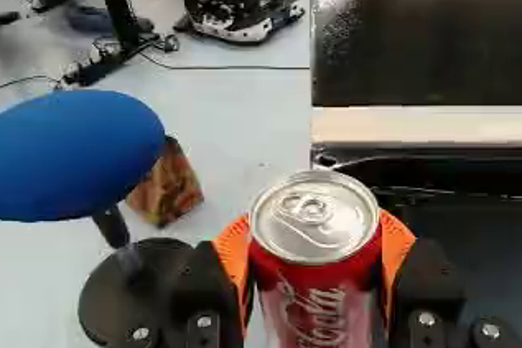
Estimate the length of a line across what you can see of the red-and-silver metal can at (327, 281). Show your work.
Actual span ≈ 4.8 cm
Endpoints: (256, 281), (372, 281)
Apparent span = 372 - 256 = 116 px
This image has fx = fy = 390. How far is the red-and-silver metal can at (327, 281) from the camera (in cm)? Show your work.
Depth = focal length * actual span / apparent span = 390 * 4.8 / 116 = 16.1 cm
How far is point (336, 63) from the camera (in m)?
0.418
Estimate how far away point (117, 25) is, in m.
1.986
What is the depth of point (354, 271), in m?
0.155
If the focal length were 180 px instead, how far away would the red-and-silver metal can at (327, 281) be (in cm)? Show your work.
Depth = focal length * actual span / apparent span = 180 * 4.8 / 116 = 7.4 cm
